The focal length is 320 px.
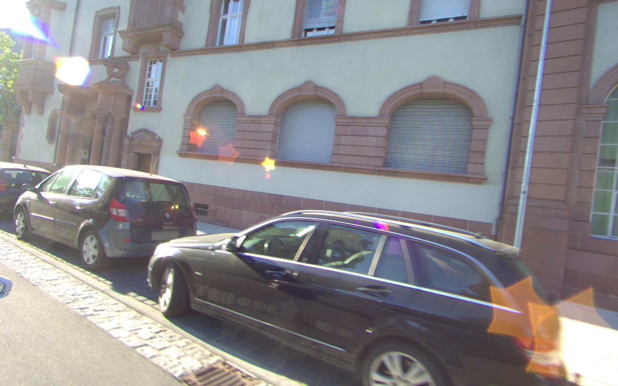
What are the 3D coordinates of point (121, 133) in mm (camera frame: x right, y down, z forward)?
(-8935, -3085, 15053)

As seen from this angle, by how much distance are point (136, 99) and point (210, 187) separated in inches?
235

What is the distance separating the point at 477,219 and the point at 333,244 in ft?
22.5

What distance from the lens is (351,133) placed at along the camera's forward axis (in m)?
10.0

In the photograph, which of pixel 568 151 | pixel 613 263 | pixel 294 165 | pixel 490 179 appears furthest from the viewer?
pixel 294 165

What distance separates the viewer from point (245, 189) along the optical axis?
11631 millimetres

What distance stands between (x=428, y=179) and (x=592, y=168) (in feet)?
11.4

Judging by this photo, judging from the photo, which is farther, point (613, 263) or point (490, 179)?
point (490, 179)

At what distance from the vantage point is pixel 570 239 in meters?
7.12

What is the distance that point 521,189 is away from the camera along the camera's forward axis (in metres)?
7.61

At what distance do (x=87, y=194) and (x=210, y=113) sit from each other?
7975mm

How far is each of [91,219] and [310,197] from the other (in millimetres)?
6504

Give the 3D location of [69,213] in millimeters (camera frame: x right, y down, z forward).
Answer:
(-4072, 194, 5375)

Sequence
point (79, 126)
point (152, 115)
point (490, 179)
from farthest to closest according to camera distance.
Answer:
1. point (79, 126)
2. point (152, 115)
3. point (490, 179)

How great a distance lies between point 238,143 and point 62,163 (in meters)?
10.2

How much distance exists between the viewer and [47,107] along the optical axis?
17627 millimetres

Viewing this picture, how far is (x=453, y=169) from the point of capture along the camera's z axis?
908cm

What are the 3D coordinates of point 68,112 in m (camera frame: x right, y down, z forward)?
(-11.84, -4.21, 15.57)

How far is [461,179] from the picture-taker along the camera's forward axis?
860 centimetres

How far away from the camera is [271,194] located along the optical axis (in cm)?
1114

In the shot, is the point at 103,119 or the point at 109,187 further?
the point at 103,119

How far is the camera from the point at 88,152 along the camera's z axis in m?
16.3

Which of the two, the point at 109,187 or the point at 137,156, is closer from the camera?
the point at 109,187
